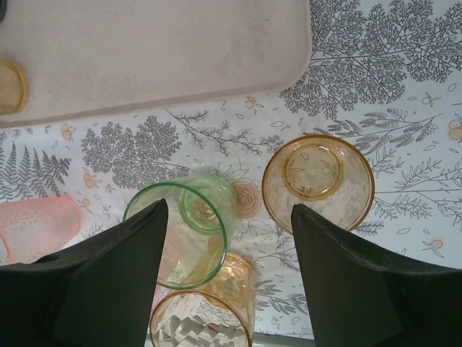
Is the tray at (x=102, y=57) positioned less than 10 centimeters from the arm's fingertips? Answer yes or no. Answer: no
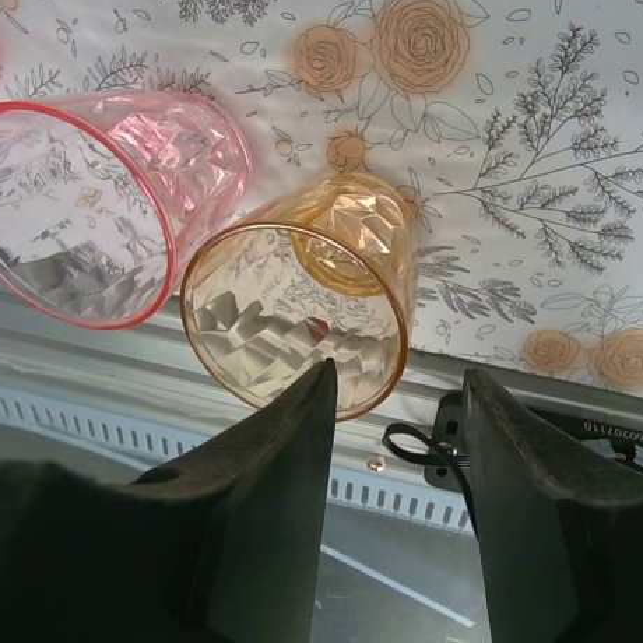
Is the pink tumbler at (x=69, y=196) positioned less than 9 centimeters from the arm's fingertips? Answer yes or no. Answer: no
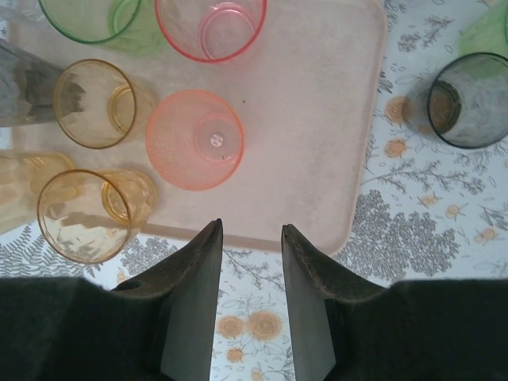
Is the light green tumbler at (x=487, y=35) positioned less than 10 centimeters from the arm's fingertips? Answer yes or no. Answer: no
